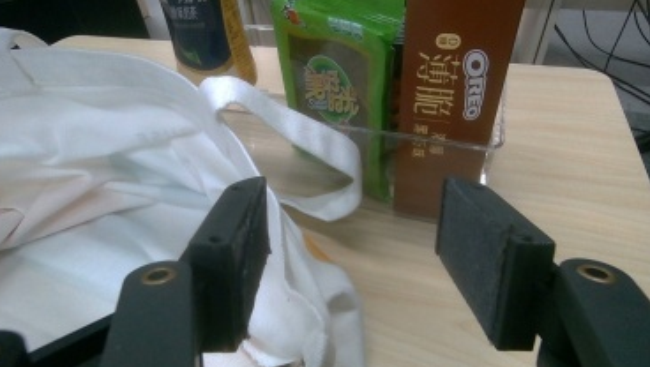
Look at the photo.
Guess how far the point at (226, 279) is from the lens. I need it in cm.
That's 7.0cm.
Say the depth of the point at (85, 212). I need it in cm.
29.9cm from the camera.
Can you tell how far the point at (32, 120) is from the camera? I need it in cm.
26.5cm from the camera.
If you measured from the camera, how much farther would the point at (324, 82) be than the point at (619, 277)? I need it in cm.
Around 20.5cm, I think.
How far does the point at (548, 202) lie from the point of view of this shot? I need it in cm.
The camera is 29.1cm from the point at (548, 202).
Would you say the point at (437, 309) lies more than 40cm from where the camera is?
nope
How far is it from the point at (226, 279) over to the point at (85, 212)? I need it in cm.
28.6cm or so.
